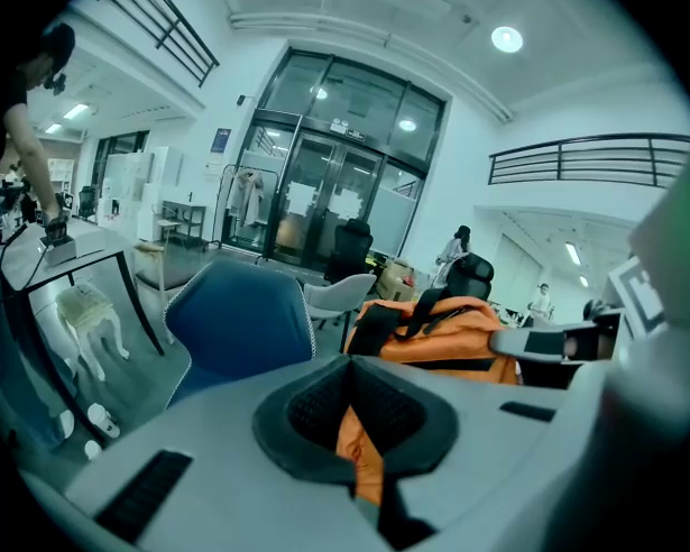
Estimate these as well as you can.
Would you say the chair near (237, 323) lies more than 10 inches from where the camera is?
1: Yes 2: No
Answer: 1
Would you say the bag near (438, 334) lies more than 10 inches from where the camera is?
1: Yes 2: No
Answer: 2
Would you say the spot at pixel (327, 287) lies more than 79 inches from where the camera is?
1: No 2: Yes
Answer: 1
